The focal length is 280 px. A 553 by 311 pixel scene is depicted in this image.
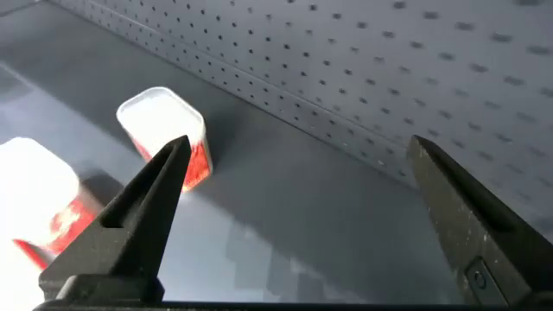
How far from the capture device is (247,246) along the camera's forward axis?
0.949 ft

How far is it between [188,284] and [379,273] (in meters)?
0.184

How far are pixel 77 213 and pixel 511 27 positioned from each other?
36.7cm

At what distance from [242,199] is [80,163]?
0.213 metres

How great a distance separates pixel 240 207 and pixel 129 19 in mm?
392

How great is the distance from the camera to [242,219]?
0.307 meters

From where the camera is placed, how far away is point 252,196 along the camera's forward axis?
324mm

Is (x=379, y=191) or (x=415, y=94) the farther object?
(x=379, y=191)

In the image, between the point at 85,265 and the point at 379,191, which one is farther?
the point at 379,191

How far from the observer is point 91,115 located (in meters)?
0.407

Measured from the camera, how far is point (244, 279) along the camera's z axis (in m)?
0.270

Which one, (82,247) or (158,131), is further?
(158,131)

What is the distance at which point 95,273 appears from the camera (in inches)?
2.56

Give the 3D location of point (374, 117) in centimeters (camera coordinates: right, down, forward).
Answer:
(10.9, -4.2, 30.7)

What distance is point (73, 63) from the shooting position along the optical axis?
48.4 cm

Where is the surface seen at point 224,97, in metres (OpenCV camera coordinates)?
(-0.076, -0.090, 0.434)

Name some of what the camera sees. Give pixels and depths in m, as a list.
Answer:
- perforated back panel (390,60): 0.251 m
- grey shelf (328,233): 0.300 m
- red tub (162,130): 0.286 m

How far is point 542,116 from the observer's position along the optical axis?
0.705 feet
